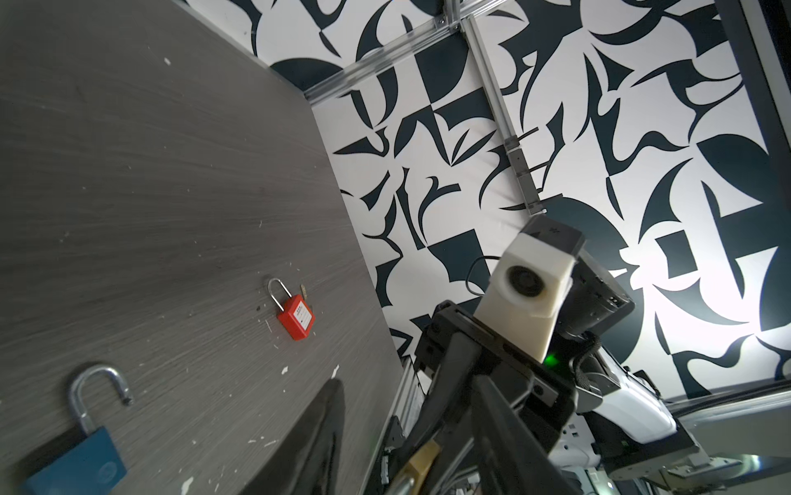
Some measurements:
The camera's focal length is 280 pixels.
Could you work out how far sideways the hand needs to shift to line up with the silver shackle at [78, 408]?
The lateral offset of the silver shackle at [78, 408] from the gripper fingertips is 21.3 cm to the left.

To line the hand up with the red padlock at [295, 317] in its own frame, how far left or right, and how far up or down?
The alignment correction needed for the red padlock at [295, 317] in the gripper's own frame is 14.7 cm to the left and 17.2 cm down.

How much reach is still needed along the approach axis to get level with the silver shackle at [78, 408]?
In the gripper's forward direction, the gap from the tips to the silver shackle at [78, 408] measures 5.7 cm.

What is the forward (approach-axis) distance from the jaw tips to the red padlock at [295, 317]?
Along the tool axis, the red padlock at [295, 317] sits beyond the tool tip by 23.1 cm.

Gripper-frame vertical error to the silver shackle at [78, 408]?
In the gripper's own frame, the vertical correction needed to align with the silver shackle at [78, 408] is 8.7 cm down.

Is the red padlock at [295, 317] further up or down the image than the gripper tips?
The red padlock at [295, 317] is further up in the image.

